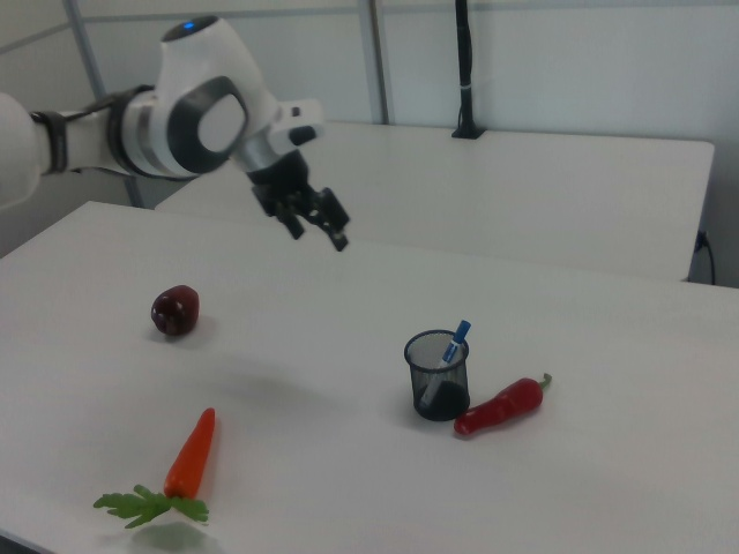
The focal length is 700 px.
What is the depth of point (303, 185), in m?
0.905
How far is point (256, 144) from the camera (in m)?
0.839
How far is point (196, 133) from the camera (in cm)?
73.6
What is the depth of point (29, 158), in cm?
58.9
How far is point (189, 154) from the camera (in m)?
0.743
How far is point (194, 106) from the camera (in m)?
0.735
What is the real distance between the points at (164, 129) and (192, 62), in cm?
8.3
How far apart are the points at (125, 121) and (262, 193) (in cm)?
20.0
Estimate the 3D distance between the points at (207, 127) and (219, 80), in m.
0.061
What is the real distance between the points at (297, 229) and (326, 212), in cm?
13.3
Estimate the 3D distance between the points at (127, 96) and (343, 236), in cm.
32.4
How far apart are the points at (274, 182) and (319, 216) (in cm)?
8.1
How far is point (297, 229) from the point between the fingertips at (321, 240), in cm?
4.6
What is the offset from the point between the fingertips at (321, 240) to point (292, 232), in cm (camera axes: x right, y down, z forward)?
-4.3, -1.3, 1.5
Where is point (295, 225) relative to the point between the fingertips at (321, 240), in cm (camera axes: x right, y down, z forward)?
-4.0, -2.3, 1.5
